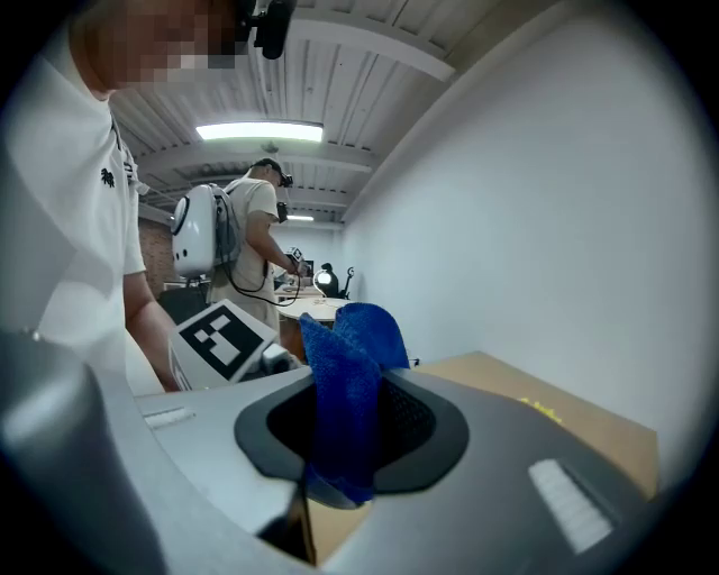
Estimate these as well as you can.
Ranking the surface at (401,386) and the surface at (478,381) by depth, the farther comes out as the surface at (478,381).
The front-to-back separation from the surface at (260,139) back to the surface at (339,229) is 3.2 m.
Along the camera's viewing axis, the surface at (363,253) is 2.9 m out.
The depth of the surface at (433,133) is 1.1 m.
Relative to the camera, the surface at (364,240) sits at a depth of 2.8 m.
